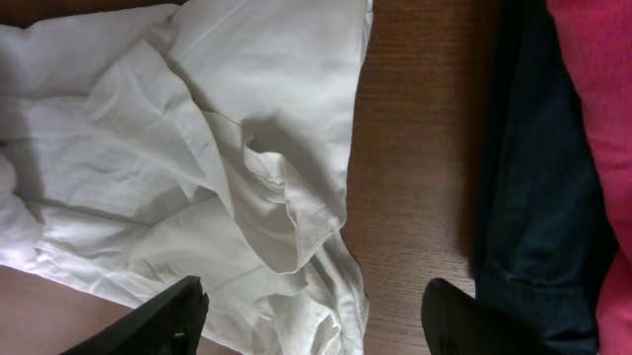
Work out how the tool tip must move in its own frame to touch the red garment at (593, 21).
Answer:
Measured from the fingertips in the gripper's own frame, the red garment at (593, 21) lies 77 millimeters to the right, 74 millimeters up and 26 millimeters forward.
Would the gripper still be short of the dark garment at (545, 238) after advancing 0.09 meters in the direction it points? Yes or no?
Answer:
no
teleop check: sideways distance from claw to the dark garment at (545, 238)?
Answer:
The horizontal offset in the image from the tool tip to the dark garment at (545, 238) is 99 millimeters to the right.
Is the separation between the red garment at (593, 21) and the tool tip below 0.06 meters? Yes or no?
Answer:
no
